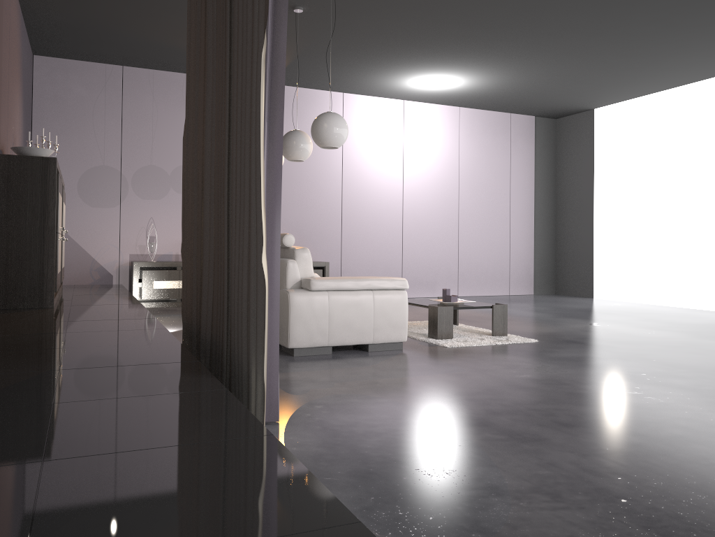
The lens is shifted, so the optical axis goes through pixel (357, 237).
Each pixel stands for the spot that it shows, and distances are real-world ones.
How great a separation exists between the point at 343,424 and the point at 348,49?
5288mm

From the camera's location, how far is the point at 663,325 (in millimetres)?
6304

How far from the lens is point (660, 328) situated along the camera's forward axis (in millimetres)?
6019

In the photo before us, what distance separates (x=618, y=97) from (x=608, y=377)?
654 cm

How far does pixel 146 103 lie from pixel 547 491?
723cm

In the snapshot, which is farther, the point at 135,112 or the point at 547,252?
the point at 547,252

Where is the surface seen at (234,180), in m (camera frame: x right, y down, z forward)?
(-0.52, -0.24, 2.61)

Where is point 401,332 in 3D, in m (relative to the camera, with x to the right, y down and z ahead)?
(0.33, 0.70, 4.56)

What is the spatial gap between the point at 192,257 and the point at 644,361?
3090 mm

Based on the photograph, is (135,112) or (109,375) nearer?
(109,375)

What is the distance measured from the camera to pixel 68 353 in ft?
8.45

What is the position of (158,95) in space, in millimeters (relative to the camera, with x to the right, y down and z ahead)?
(-2551, -1827, 7942)

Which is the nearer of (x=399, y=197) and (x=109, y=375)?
(x=109, y=375)

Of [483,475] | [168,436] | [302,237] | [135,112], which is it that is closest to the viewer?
[168,436]

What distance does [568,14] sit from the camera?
590 cm

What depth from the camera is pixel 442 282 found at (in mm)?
9635

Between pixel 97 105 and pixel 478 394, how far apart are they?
6.35m

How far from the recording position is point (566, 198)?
1036 centimetres

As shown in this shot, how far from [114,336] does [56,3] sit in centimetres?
414

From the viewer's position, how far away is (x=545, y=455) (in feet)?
7.46

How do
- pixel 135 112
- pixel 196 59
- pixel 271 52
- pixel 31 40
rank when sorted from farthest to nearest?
pixel 135 112 > pixel 31 40 > pixel 196 59 > pixel 271 52

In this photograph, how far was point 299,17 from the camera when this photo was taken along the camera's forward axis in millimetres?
6069

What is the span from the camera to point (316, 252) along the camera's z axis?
8.79 meters
